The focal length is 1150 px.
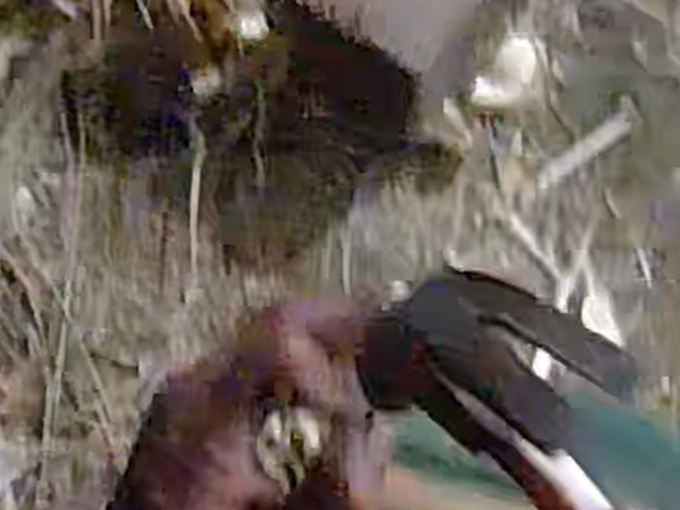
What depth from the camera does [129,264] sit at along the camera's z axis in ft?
2.654

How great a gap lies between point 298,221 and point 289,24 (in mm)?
142

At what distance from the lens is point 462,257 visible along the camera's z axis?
829 millimetres

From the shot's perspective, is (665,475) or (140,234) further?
(140,234)

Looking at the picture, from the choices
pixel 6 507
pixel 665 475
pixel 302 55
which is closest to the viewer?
pixel 665 475

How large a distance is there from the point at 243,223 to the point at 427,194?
0.441ft

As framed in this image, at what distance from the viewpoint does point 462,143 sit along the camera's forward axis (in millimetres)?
860

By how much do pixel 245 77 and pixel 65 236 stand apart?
6.81 inches

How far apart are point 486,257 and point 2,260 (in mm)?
345

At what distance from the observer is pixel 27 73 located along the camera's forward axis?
84.0 cm

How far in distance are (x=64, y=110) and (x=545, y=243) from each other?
365mm

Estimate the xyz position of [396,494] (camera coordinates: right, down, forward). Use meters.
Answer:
(0.017, 0.073, 0.362)

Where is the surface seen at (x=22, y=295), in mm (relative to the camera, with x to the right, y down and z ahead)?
(-223, 29, 802)

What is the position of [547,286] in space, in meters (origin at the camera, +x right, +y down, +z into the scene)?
(0.145, 0.022, 0.827)

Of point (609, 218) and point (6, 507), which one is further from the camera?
point (609, 218)

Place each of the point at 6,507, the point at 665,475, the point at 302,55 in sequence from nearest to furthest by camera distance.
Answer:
the point at 665,475, the point at 6,507, the point at 302,55

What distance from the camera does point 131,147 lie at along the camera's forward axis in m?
0.833

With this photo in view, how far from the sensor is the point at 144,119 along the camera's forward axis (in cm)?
83.3

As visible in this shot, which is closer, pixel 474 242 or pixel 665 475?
pixel 665 475

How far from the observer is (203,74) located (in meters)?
0.825

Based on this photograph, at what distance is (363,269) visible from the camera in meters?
0.831

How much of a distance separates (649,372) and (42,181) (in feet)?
1.475

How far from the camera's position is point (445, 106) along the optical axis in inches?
33.75
